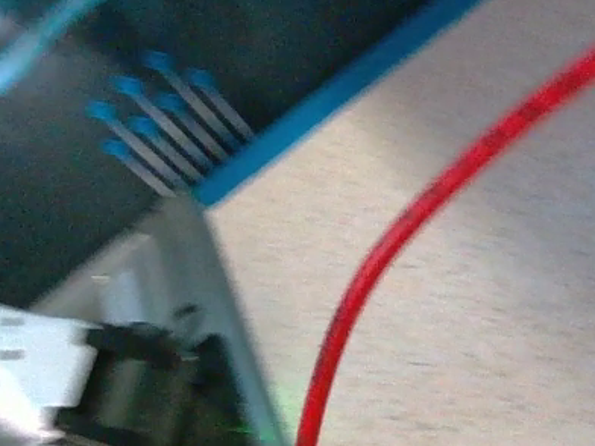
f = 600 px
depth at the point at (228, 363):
46.8 cm.
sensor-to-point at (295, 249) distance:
50.9 cm.
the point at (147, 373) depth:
33.5 cm.
